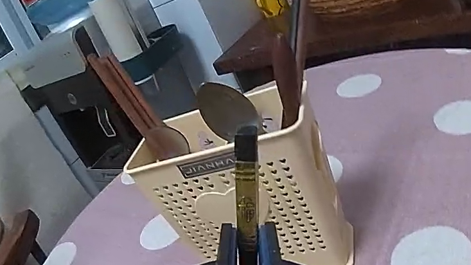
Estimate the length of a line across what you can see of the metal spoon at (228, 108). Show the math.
Real size ≈ 3.7 cm
Edges: (204, 121), (248, 99)
Apparent size = √((248 − 204)² + (121 − 99)²) = 49 px
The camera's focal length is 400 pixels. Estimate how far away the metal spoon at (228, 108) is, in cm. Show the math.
Depth = focal length × real size / apparent size = 400 × 3.7 / 49 = 30.2 cm
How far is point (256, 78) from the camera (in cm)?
101.2
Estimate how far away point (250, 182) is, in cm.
11.3
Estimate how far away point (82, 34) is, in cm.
86.7
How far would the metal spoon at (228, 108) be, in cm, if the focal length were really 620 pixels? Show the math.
Depth = focal length × real size / apparent size = 620 × 3.7 / 49 = 46.8 cm
